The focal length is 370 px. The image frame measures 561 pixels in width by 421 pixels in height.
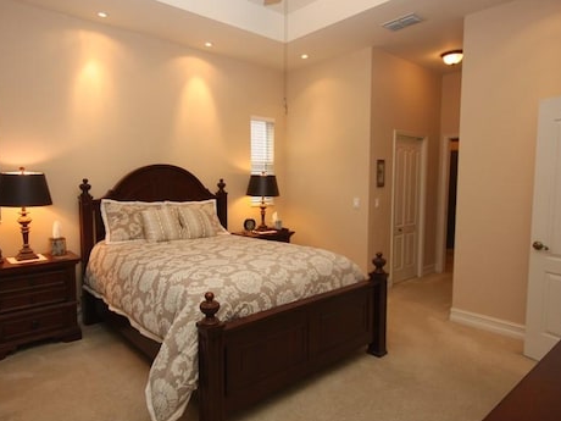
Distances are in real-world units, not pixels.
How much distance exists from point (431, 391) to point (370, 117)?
2.94 metres

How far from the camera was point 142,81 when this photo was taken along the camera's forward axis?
12.7 feet

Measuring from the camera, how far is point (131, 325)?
2685 millimetres

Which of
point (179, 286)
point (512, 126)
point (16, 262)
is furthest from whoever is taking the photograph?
point (512, 126)

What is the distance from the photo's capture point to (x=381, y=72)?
4503 millimetres

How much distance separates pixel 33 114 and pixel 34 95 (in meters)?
0.17

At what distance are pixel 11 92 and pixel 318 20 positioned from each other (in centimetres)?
308

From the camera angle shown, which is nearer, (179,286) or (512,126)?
(179,286)

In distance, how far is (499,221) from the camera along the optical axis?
11.8ft

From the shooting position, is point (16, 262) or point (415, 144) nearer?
point (16, 262)

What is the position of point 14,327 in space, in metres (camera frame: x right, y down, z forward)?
(-2.14, 0.94, 2.77)

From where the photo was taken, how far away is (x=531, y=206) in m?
3.39

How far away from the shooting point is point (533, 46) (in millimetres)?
3291

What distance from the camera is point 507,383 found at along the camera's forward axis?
2741 millimetres

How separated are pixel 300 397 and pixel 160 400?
38.5 inches

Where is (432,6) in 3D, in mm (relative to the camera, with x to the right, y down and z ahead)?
(1365, -1857, 3425)

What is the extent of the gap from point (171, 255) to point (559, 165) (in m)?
3.02

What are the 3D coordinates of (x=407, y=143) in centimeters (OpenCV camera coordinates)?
(171, -92, 513)

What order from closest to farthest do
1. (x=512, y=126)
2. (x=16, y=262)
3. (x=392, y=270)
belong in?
(x=16, y=262)
(x=512, y=126)
(x=392, y=270)

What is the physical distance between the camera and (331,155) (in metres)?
4.85

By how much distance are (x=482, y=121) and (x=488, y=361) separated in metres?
2.11

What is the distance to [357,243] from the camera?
15.2ft

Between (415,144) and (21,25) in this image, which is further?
(415,144)
